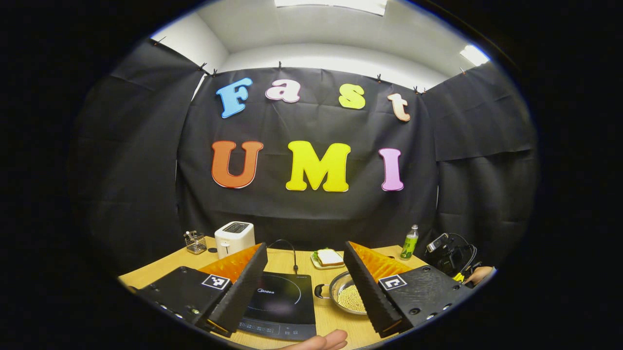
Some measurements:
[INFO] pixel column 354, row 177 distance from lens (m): 0.843
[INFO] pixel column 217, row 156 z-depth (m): 0.778
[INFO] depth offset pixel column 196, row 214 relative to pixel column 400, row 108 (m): -0.163
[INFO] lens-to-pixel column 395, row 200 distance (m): 0.837
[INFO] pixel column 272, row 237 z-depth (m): 0.774
